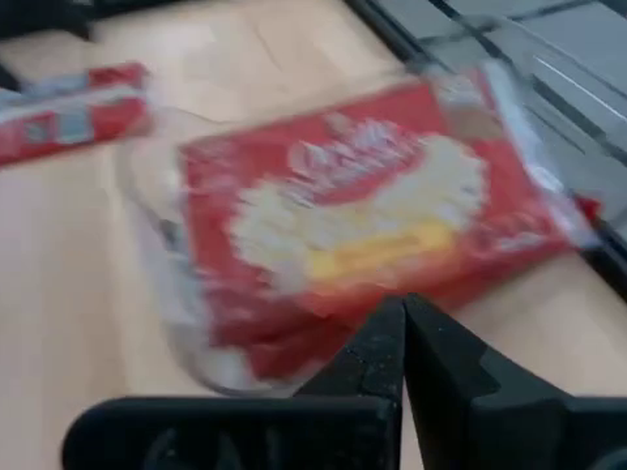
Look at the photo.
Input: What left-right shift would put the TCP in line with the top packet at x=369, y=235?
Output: left: 0.5 centimeters
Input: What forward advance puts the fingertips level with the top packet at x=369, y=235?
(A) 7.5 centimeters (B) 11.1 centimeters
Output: A
